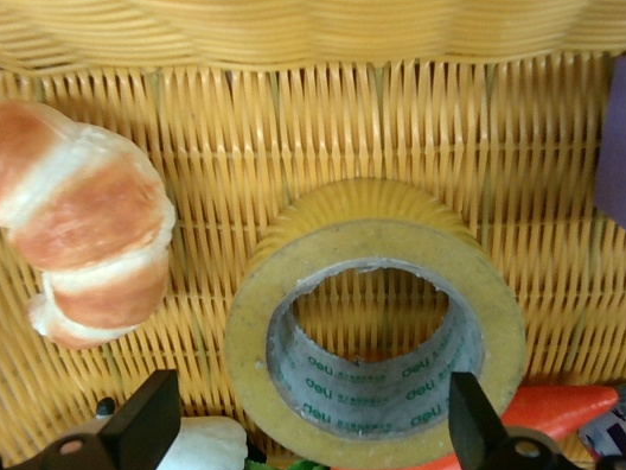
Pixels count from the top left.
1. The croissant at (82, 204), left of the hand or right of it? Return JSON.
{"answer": "left"}
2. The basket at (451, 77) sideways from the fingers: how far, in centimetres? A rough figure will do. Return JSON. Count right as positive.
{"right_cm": 5}
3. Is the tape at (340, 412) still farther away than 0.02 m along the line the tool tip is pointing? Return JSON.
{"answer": true}
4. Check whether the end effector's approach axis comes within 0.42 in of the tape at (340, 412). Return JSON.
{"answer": false}
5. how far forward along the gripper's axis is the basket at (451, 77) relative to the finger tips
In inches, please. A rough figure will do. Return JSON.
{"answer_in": 1}
